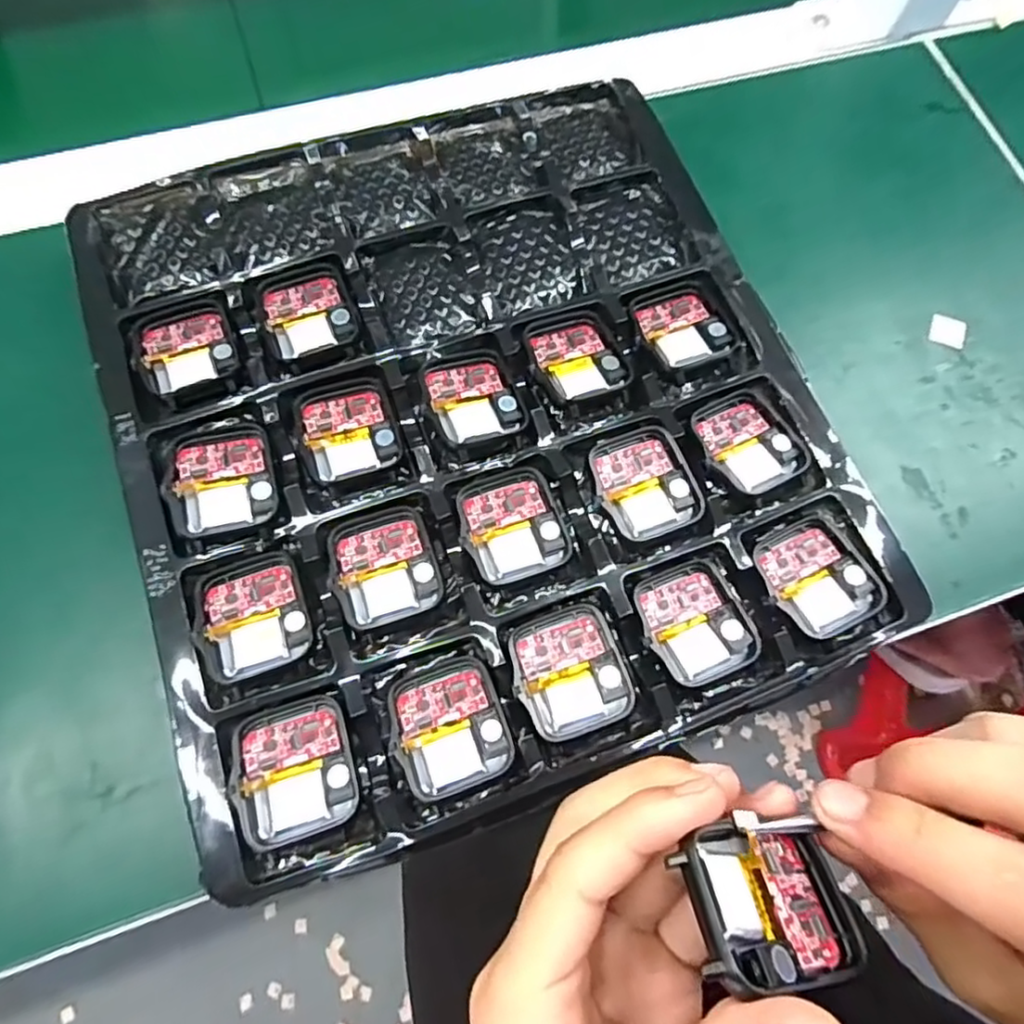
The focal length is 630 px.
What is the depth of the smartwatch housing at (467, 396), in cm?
25.1
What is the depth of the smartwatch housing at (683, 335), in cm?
26.5
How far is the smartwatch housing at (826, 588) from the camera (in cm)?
23.7
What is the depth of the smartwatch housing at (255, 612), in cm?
22.4
